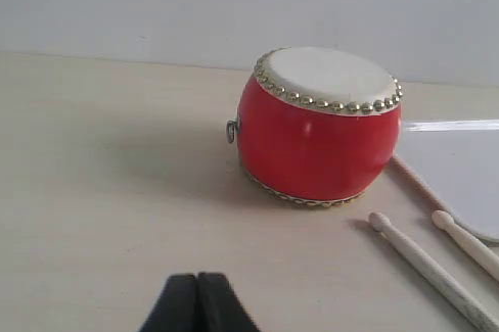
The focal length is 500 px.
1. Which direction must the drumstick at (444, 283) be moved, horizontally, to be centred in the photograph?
Left
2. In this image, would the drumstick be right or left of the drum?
Right
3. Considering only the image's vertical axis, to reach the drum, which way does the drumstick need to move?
Up
